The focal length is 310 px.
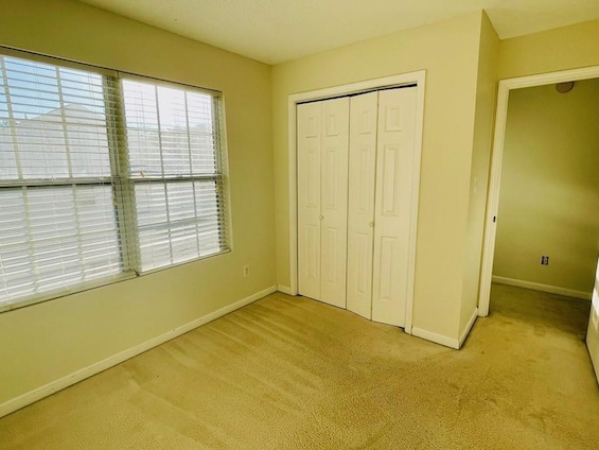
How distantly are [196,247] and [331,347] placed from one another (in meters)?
1.39

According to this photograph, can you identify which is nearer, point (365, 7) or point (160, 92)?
point (365, 7)

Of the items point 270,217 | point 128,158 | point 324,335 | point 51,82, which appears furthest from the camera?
point 270,217

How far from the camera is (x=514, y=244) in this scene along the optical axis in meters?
3.51

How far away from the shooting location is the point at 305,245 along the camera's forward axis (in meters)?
3.25

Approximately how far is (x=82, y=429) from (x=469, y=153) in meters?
2.87

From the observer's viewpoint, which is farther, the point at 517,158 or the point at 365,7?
the point at 517,158

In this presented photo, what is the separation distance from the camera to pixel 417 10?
1.97 m

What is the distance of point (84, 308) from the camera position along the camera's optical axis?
207cm

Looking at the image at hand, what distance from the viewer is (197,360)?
7.57 ft

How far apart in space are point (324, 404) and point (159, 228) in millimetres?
1713

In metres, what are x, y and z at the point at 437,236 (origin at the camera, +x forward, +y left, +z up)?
(2.36, -1.05, -0.08)

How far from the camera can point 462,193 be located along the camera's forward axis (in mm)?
2202

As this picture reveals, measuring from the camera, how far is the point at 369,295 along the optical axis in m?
2.82

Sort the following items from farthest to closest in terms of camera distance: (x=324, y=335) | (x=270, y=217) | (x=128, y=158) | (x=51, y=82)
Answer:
(x=270, y=217), (x=324, y=335), (x=128, y=158), (x=51, y=82)

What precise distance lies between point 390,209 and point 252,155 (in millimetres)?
1406

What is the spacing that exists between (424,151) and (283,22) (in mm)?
1369

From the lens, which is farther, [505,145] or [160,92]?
[505,145]

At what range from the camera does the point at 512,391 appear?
194 cm

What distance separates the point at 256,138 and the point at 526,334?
2.93 m

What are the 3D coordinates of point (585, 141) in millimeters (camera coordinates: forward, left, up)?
(3003, -2802, 816)

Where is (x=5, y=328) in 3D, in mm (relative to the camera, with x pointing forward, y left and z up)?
(1791, 1659, -583)

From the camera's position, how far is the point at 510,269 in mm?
3593
